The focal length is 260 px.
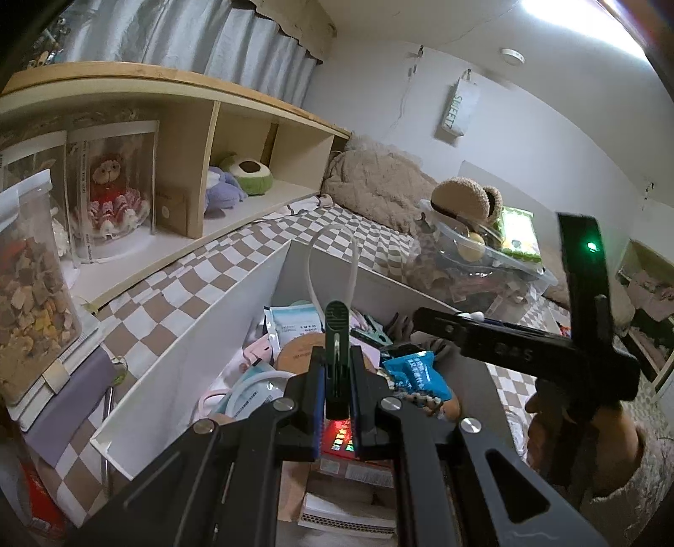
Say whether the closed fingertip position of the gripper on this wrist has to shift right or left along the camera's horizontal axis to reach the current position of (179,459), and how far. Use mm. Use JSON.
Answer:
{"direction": "left", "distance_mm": 43}

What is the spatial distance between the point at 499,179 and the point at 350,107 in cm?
85.0

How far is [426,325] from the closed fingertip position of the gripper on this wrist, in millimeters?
89

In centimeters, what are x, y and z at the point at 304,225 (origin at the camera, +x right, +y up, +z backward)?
(-8.2, 17.7, -70.1)

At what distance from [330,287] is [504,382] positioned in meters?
0.39

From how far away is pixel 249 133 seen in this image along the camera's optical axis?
763 mm

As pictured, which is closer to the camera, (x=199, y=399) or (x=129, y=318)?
(x=199, y=399)

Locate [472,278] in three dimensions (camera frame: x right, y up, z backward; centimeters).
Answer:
(29.4, 2.3, -50.0)

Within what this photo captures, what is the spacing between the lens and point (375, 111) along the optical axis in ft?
3.52

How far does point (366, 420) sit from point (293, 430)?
23mm

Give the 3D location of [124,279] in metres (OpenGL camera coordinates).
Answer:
(-0.296, 0.014, -0.276)

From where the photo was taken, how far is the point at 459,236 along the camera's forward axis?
0.44 metres

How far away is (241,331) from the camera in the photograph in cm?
25.2

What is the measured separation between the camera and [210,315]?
169mm

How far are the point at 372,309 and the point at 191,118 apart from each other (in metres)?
0.42

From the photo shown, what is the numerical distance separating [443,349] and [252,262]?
35.3 centimetres

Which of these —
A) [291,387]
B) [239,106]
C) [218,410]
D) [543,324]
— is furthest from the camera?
[543,324]

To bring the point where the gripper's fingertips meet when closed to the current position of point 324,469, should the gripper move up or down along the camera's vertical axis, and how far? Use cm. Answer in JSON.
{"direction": "down", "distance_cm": 8.0}

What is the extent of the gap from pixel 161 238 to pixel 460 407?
52.0 cm

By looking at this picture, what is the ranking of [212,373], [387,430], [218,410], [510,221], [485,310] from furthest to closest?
1. [485,310]
2. [510,221]
3. [212,373]
4. [218,410]
5. [387,430]

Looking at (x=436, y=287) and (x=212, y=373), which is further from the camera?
(x=436, y=287)

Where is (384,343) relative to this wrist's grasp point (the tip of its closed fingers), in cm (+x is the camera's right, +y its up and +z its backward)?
(5.9, -2.9, -17.0)

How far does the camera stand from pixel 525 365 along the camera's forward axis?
0.348ft

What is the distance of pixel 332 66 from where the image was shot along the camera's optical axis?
988mm

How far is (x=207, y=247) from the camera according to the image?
0.44 metres

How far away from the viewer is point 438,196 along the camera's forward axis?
1.622 ft

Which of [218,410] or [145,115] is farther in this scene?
[145,115]
